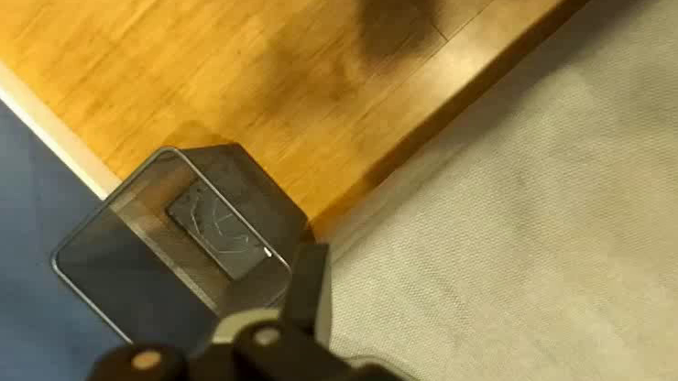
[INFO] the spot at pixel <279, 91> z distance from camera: 4.3 feet.
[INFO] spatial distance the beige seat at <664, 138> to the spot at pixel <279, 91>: 2.5 feet.
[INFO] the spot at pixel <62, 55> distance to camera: 4.4 feet.
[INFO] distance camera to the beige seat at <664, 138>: 2.5 feet.
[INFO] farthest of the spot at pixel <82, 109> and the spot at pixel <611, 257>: The spot at pixel <82, 109>.
